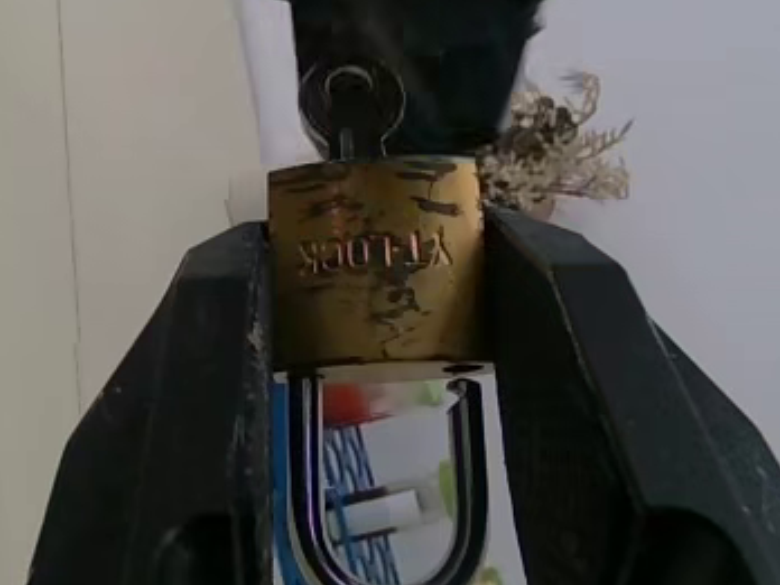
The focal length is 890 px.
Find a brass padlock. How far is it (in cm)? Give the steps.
Position in the image: (375, 263)
Opposite edges: (273, 265), (484, 259)
Size in pixels = √((484 - 273)² + (265 - 259)²) = 211 px
Actual size ≈ 2.2 cm
Distance = focal length · actual size / size in pixels = 890 · 2.2 / 211 = 9.3 cm
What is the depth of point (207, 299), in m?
0.081
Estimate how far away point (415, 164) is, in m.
0.094
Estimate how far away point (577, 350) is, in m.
0.069
